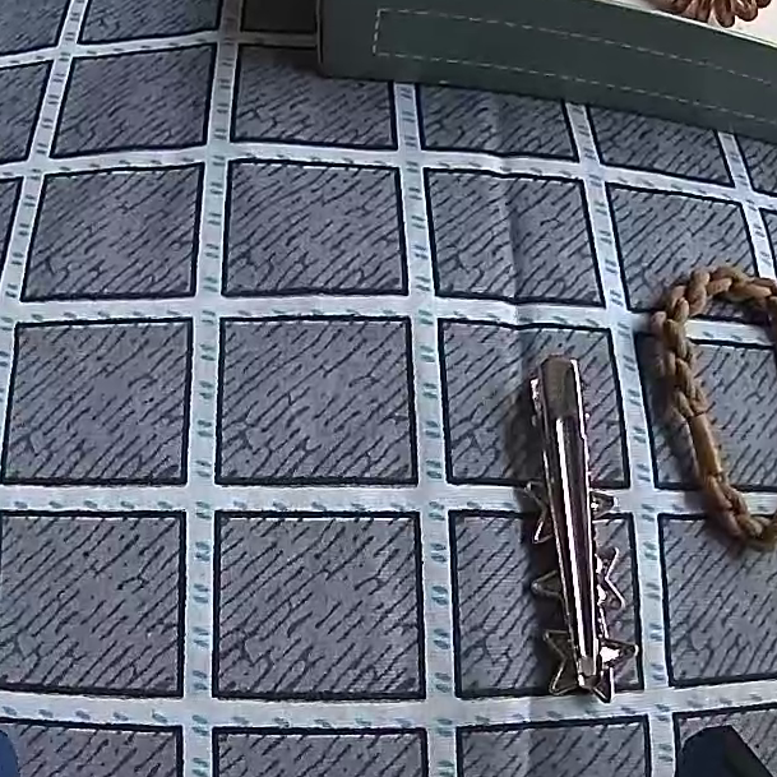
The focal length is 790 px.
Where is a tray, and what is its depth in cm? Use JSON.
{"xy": [558, 24], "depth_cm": 14.5}
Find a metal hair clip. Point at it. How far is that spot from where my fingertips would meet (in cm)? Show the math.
Where the fingertips would meet: at (341, 708), depth ≈ 13.1 cm
Metal hair clip: at (578, 583), depth ≈ 13.8 cm
Ahead = object depth − fingertip depth = 13.8 − 13.1 = 0.7 cm
Right of the fingertips ≈ 4.3 cm
Down from the fingertips ≈ -2.0 cm
Total distance = √(ahead² + right² + down²) = √(0.7² + 4.3² + (-2.0)²) = 4.8 cm
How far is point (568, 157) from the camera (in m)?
0.167
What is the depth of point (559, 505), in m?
0.141
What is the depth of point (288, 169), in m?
0.162
